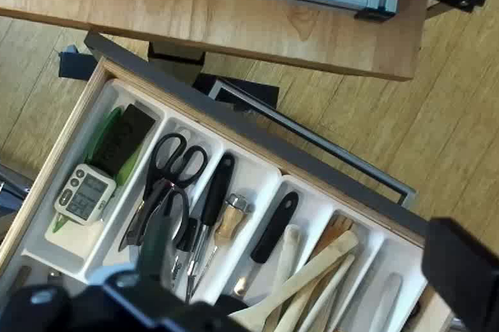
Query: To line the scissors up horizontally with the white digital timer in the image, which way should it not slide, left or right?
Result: right
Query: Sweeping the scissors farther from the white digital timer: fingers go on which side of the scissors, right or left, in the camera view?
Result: left
